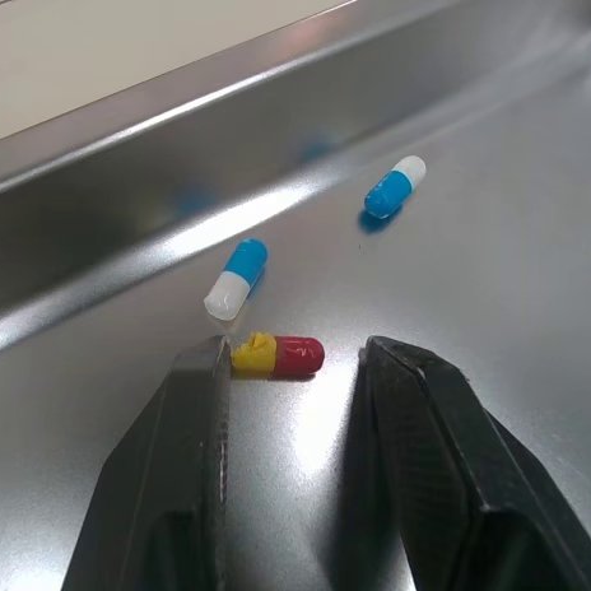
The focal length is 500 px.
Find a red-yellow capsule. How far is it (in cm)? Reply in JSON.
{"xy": [265, 356], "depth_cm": 10.4}
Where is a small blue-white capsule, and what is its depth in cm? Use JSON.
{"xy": [385, 200], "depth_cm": 11.9}
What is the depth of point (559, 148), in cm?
13.7
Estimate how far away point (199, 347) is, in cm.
9.6
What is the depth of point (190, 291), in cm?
11.5
